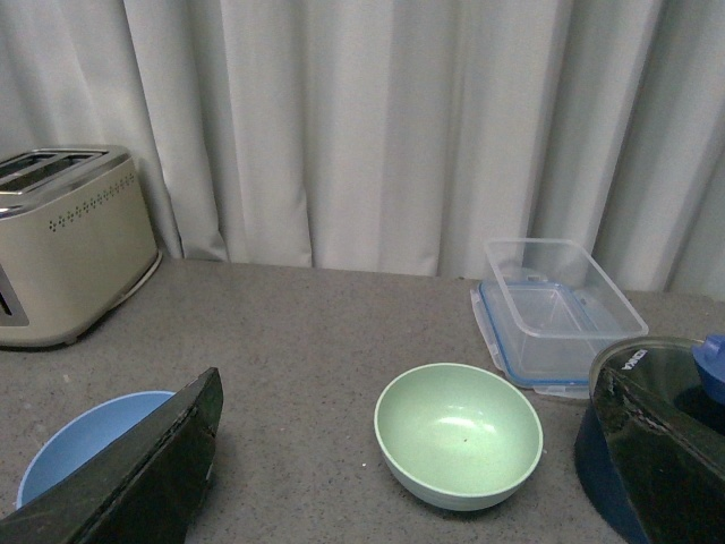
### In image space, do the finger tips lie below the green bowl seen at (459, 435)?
No.

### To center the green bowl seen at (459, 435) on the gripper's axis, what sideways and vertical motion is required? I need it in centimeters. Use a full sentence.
To line the gripper up with the green bowl seen at (459, 435) in its own frame, it should move 8.0 cm right and 26.3 cm down.

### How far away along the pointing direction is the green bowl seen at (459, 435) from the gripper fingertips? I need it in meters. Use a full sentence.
The along-axis distance from the fingertips to the green bowl seen at (459, 435) works out to 0.210 m.

